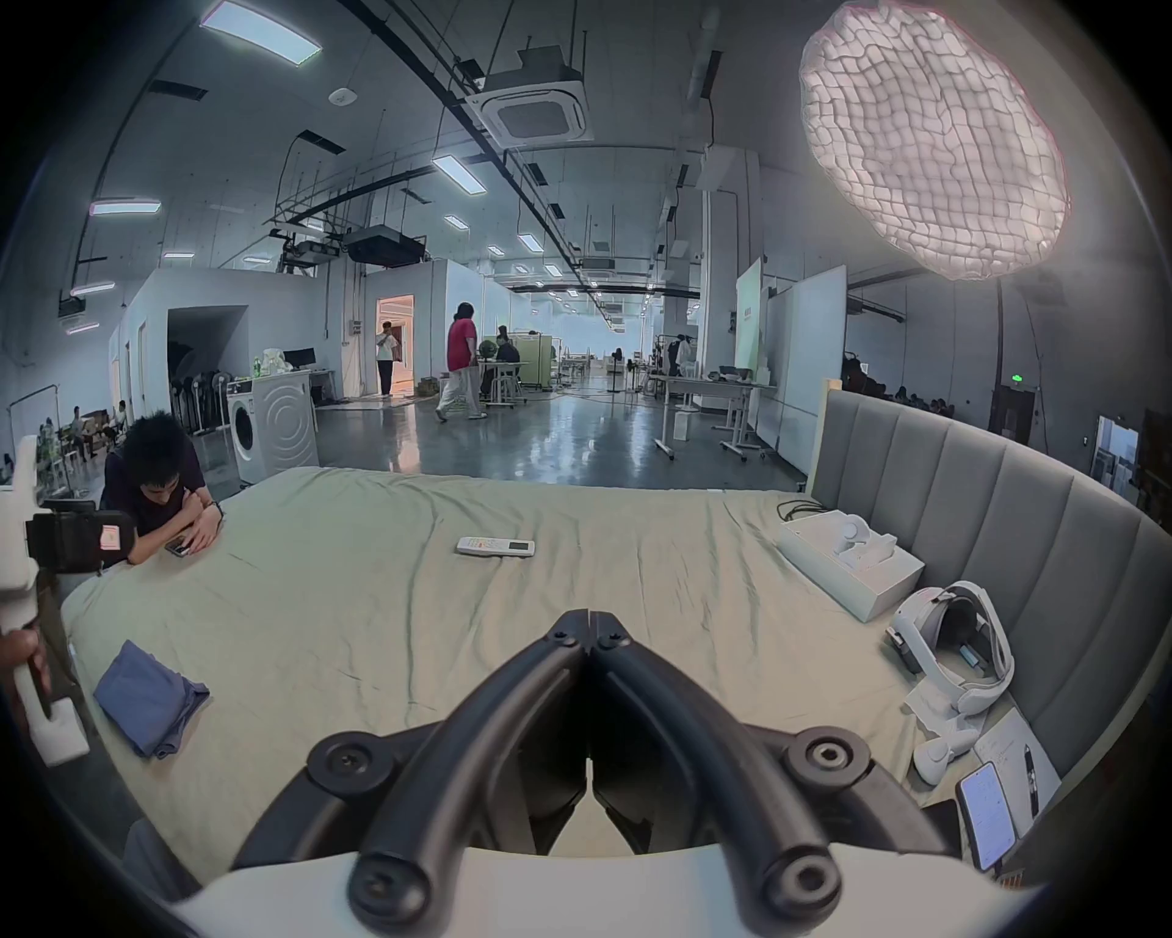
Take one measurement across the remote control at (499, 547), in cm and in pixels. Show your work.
Actual size ~ 16.0 cm
Edges: (456, 546), (534, 548)
Size in pixels = sqrt((534 - 456)**2 + (548 - 546)**2) = 78 px
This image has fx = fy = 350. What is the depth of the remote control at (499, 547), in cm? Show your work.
Distance from the camera = focal length * actual size / size in pixels = 350 * 16.0 / 78 = 71.8 cm
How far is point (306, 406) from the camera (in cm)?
219.2
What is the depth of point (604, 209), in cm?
594.8
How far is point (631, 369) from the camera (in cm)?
650.2
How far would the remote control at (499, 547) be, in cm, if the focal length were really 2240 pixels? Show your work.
Distance from the camera = focal length * actual size / size in pixels = 2240 * 16.0 / 78 = 459.5 cm
